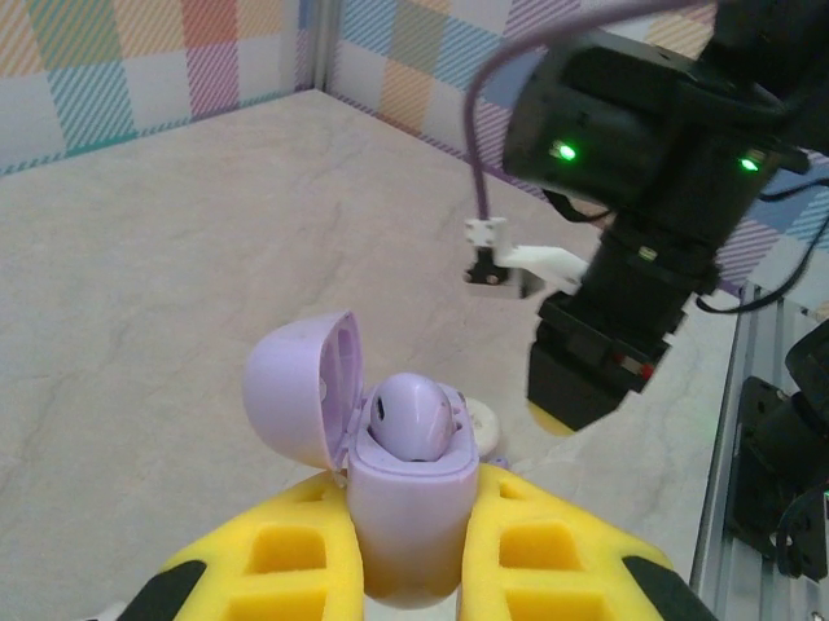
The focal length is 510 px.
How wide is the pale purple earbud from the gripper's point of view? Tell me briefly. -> The pale purple earbud measures 0.012 m across.
